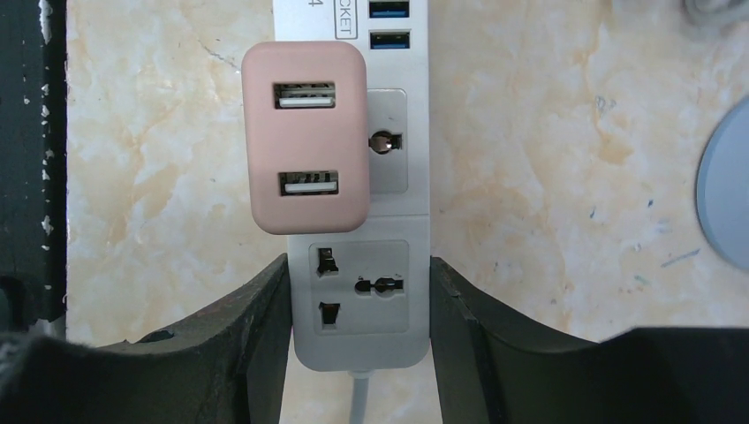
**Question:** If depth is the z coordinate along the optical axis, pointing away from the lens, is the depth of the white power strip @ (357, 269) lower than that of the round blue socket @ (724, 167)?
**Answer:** yes

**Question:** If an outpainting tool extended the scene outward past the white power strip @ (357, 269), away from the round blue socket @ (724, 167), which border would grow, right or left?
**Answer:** left

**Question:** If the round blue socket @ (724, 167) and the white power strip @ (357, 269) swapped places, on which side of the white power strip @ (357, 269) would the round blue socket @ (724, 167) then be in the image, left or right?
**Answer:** left

